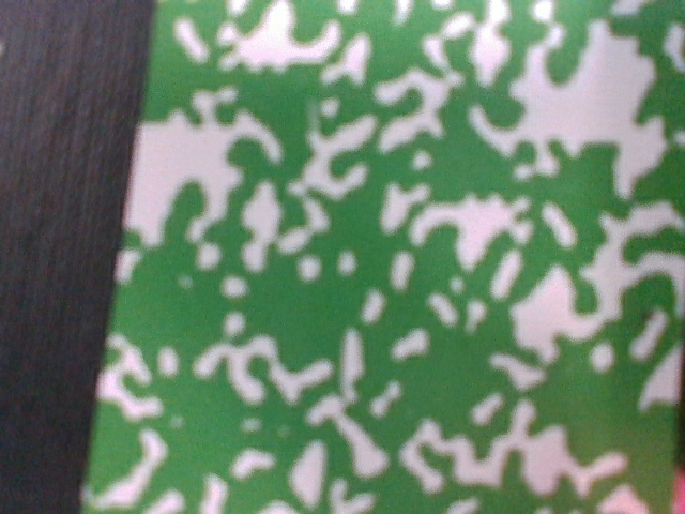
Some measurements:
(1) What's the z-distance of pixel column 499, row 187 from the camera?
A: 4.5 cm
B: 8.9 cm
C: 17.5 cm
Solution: A
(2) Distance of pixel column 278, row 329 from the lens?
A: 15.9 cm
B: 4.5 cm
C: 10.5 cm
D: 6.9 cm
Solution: B
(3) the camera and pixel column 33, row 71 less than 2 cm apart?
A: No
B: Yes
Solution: A
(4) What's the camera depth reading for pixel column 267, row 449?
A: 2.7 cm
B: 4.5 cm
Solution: B
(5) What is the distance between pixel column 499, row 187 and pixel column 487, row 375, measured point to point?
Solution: 1.3 cm
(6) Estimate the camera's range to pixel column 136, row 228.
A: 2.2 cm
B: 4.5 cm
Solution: B
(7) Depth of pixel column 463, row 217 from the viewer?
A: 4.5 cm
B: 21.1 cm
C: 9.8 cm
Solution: A
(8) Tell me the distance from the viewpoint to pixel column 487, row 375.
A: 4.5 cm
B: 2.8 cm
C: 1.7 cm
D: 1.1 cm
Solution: A
